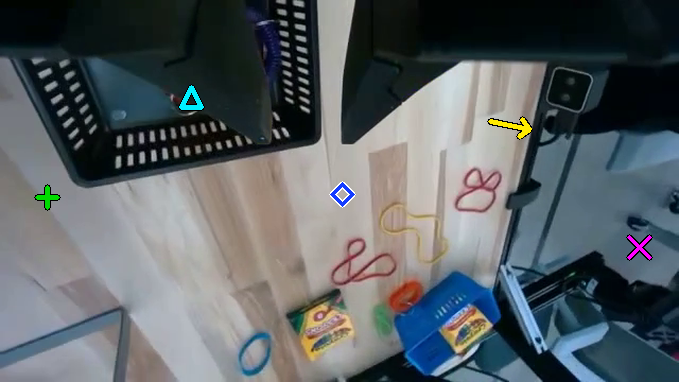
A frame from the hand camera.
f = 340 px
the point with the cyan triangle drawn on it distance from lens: 7.2 cm
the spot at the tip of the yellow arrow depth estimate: 43.3 cm
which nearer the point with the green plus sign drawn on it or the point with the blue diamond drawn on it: The point with the green plus sign drawn on it
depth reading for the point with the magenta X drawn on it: 324.4 cm
